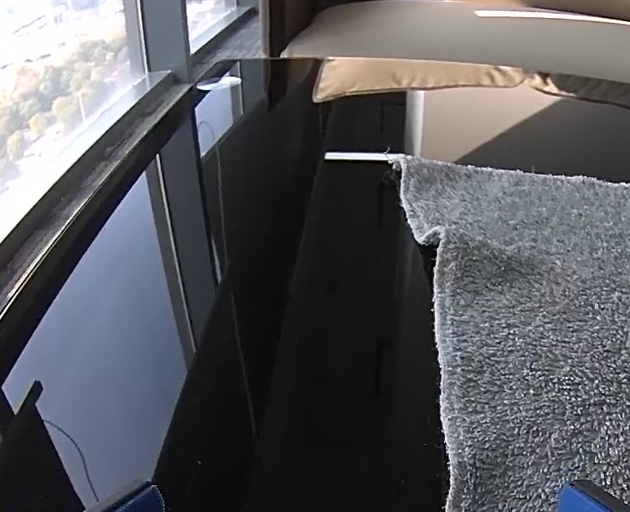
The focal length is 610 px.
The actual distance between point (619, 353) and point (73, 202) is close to 146.6 cm.
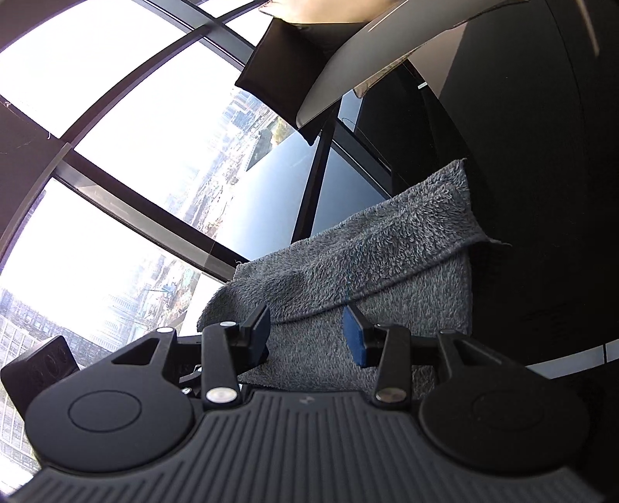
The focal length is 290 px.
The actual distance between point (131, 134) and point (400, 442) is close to 160.4 cm.
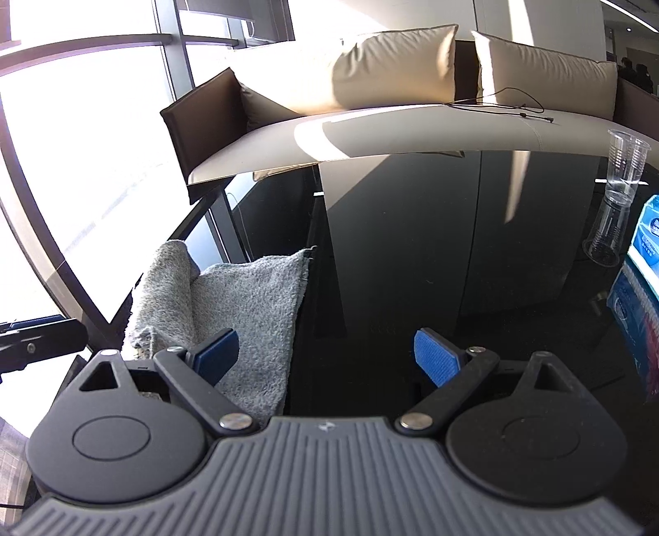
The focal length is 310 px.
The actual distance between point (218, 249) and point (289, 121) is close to 89.6 cm.
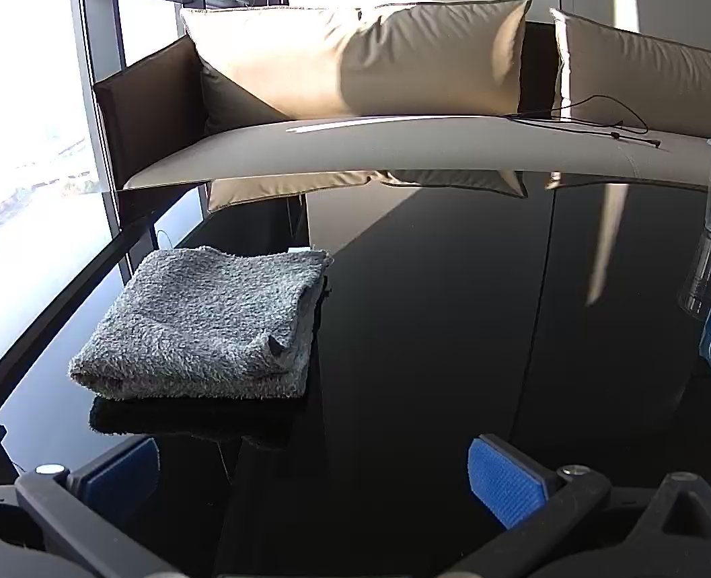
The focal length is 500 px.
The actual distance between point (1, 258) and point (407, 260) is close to 43.6 cm.
